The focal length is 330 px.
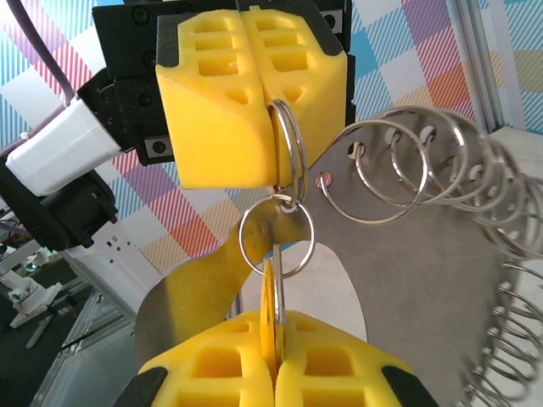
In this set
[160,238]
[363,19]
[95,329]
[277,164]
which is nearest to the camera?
[277,164]

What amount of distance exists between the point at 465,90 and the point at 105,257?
0.827m

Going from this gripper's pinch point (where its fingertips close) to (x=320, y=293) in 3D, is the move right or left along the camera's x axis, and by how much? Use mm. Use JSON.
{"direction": "right", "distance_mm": 97}

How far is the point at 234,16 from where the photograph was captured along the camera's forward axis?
101 millimetres

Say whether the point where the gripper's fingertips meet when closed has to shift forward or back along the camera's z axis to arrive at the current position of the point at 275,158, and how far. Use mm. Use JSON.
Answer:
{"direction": "back", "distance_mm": 21}

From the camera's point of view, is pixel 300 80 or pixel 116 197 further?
pixel 116 197

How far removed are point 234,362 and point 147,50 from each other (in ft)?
0.373

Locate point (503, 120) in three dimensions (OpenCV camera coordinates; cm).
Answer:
(55.9, -19.8, 78.1)

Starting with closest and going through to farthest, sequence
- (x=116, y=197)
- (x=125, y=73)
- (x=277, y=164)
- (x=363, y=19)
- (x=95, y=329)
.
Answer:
(x=277, y=164) → (x=125, y=73) → (x=363, y=19) → (x=116, y=197) → (x=95, y=329)

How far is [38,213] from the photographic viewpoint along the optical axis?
0.374m

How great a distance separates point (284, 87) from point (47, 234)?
0.417 m

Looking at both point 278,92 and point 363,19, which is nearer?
point 278,92

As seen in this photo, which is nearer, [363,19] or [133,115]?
[133,115]

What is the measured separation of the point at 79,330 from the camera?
100.8 centimetres

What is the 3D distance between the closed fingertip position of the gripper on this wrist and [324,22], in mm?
92

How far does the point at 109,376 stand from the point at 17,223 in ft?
1.622

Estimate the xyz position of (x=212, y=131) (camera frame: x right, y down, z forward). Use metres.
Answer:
(-0.013, -0.017, 0.077)

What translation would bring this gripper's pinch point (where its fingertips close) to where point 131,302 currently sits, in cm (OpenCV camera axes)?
(-19.7, 10.5, 38.2)

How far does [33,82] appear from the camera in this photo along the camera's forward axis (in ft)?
2.144

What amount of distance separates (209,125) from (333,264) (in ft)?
2.057

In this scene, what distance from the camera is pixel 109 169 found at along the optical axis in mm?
731

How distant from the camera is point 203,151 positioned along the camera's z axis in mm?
82

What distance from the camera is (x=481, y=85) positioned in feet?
2.475

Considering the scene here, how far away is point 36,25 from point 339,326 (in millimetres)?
771

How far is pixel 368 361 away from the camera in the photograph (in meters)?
0.065

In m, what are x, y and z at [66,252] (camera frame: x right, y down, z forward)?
(-0.257, 0.061, 0.423)

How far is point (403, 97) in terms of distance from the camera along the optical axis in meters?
0.760
